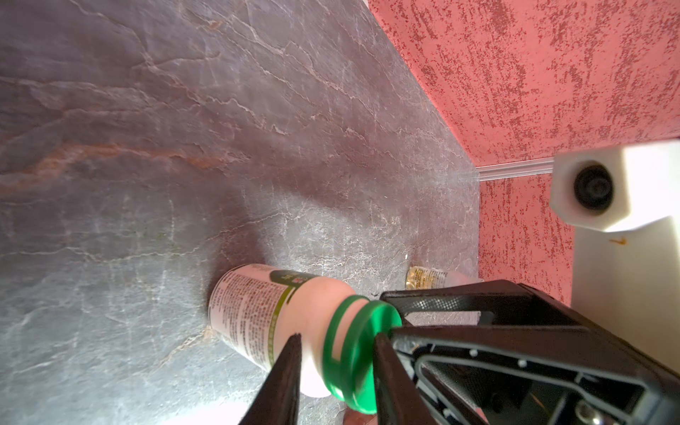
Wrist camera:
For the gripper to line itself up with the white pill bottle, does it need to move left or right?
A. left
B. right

A. left

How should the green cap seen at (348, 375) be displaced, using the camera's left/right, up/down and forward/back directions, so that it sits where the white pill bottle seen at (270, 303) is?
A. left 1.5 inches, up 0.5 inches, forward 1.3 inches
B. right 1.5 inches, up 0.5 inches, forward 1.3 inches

A. left 1.5 inches, up 0.5 inches, forward 1.3 inches

